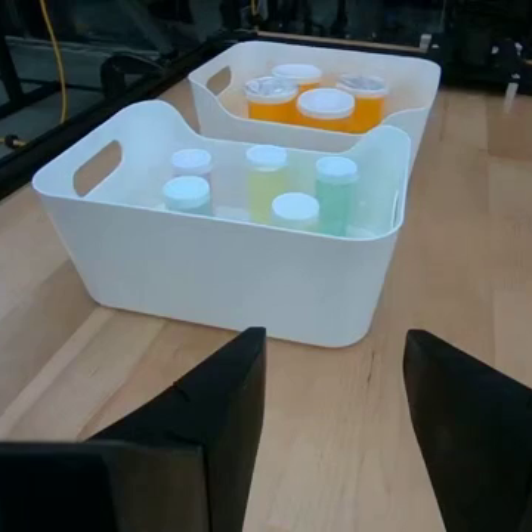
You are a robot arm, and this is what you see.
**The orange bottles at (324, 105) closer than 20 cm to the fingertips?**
no

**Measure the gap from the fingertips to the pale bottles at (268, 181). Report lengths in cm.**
22.4

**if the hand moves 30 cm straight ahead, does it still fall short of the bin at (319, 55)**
yes

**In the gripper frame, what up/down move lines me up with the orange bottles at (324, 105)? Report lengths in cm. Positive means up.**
4.9

